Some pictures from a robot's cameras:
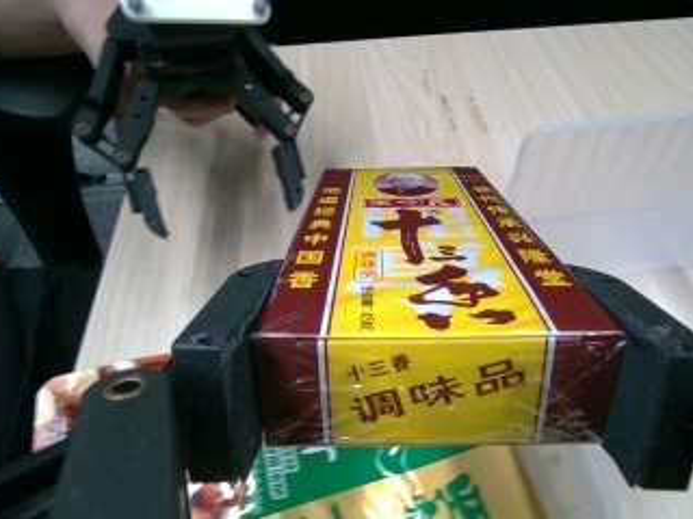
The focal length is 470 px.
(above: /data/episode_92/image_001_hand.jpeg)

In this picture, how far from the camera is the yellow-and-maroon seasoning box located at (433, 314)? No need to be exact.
8 centimetres.
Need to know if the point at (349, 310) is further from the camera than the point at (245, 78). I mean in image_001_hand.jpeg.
No.
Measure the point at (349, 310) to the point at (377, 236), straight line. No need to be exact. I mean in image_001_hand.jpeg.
4 centimetres.
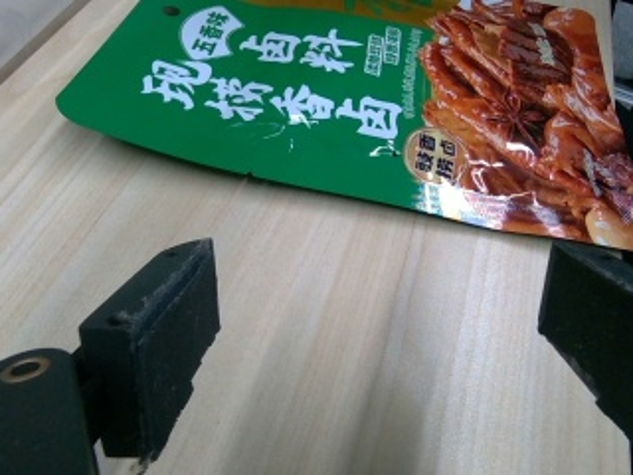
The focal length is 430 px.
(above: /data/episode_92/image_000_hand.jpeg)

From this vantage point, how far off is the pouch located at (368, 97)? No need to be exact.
17 centimetres.
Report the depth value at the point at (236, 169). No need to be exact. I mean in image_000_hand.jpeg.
15 centimetres.
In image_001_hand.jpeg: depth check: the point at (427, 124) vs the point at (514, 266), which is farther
The point at (427, 124).
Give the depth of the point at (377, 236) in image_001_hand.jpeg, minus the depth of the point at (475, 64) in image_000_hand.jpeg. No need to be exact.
-7 centimetres.
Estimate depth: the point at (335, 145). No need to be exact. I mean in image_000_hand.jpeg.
16 centimetres.
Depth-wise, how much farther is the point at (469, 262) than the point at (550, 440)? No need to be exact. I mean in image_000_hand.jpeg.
3 centimetres.
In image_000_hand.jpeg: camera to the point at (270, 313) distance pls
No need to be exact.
14 centimetres.
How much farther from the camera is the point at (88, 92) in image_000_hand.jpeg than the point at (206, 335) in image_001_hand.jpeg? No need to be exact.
8 centimetres.
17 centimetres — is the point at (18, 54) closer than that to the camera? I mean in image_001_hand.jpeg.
No.
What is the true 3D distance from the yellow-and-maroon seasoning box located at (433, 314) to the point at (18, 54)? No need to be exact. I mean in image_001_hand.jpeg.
43 centimetres.
